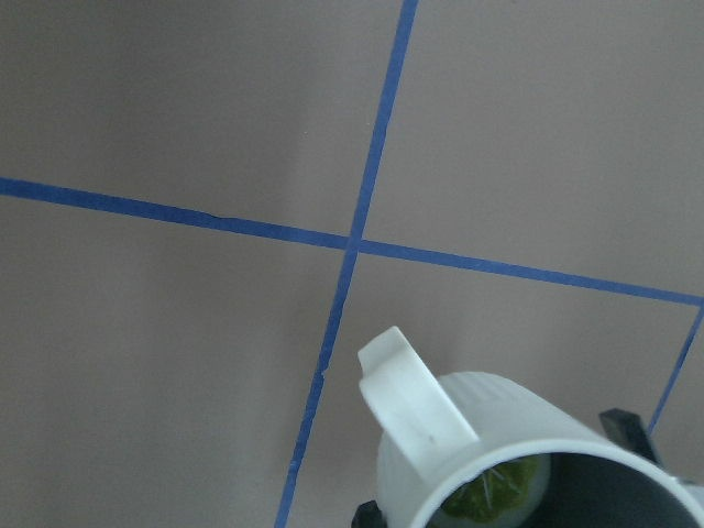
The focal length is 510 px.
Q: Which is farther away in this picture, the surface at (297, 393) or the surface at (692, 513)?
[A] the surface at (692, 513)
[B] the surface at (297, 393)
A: B
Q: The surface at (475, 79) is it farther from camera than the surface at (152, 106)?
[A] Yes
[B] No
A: A
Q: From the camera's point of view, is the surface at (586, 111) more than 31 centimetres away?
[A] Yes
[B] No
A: A
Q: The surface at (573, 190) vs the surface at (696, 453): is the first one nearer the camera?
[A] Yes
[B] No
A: A
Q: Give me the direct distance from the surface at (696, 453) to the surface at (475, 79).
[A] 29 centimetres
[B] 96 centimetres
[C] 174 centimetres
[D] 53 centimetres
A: D
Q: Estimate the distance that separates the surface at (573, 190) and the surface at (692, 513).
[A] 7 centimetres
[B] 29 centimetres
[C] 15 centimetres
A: B
